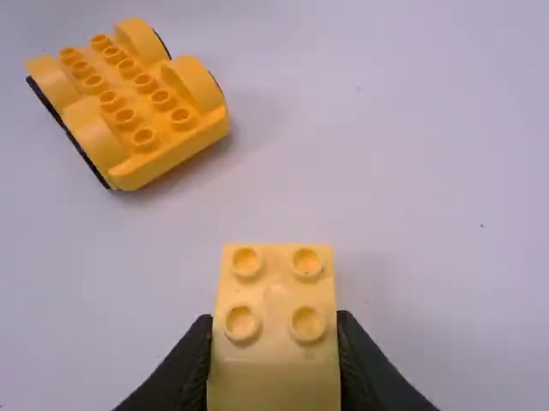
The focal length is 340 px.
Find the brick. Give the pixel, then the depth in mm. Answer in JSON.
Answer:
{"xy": [274, 295], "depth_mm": 89}

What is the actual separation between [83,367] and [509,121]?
0.623ft

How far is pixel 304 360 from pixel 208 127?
0.090 meters

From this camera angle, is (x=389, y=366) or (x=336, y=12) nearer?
(x=389, y=366)

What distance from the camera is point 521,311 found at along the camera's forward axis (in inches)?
4.04

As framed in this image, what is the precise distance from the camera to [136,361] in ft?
0.337

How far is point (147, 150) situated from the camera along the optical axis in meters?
0.123

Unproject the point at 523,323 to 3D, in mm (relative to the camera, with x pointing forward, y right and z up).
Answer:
(100, 75, -34)

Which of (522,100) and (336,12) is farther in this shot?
(336,12)

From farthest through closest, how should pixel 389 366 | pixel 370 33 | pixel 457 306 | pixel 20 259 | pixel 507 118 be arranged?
pixel 370 33 → pixel 507 118 → pixel 20 259 → pixel 457 306 → pixel 389 366

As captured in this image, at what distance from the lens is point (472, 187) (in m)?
0.129

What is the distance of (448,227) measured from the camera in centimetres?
12.0

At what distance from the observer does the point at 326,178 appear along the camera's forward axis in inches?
5.38

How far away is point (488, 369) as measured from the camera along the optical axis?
0.310 ft

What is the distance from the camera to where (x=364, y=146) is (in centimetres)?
14.5

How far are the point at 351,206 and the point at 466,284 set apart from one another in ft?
0.152

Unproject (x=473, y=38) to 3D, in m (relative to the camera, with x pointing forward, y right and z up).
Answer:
(0.183, 0.109, 0.094)

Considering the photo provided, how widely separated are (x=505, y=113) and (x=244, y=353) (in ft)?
0.498
